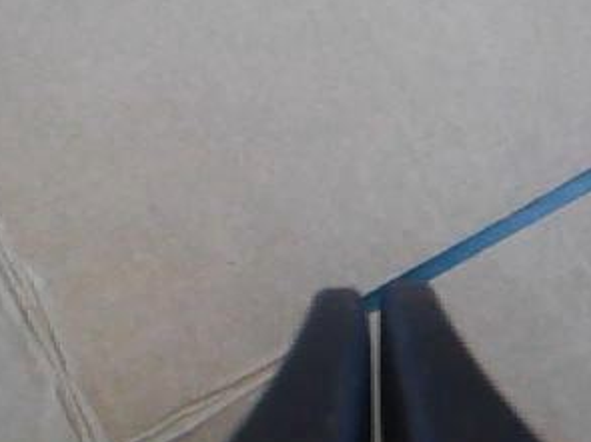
Q: distance from camera to the point at x=541, y=279?
[a] 34.7 cm [b] 19.3 cm
A: [b]
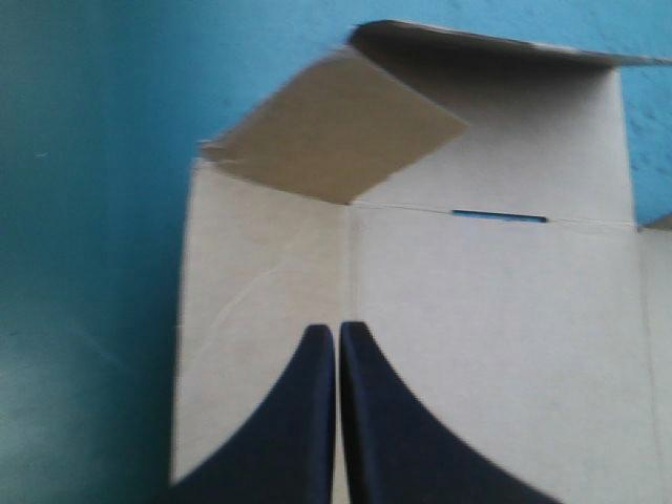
Q: distance from camera to the point at x=319, y=348?
[a] 10.2 cm [b] 18.6 cm
A: [a]
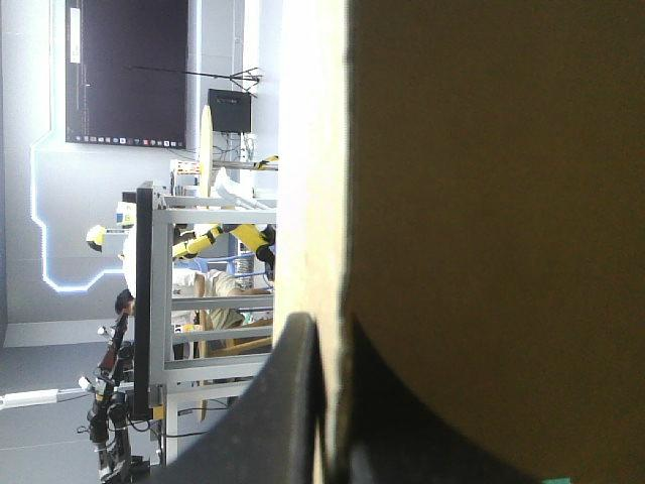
Q: distance from camera to the point at x=55, y=213?
[a] 1071.3 cm [b] 221.9 cm [c] 487.6 cm
A: [b]
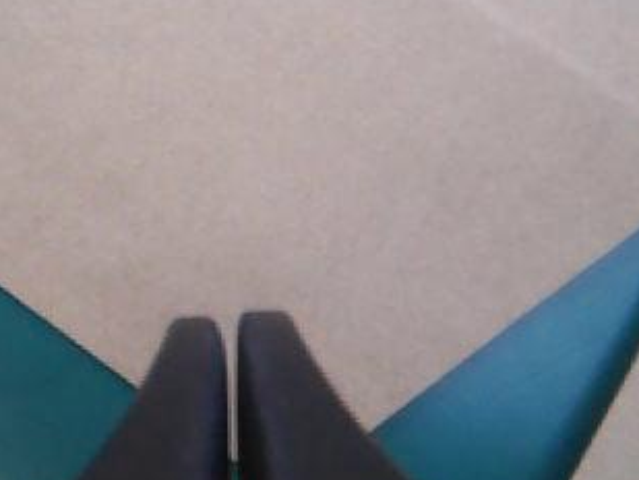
Q: distance from camera to the point at x=509, y=145?
[a] 5.4 cm [b] 3.0 cm [c] 18.4 cm [d] 10.0 cm
A: [c]
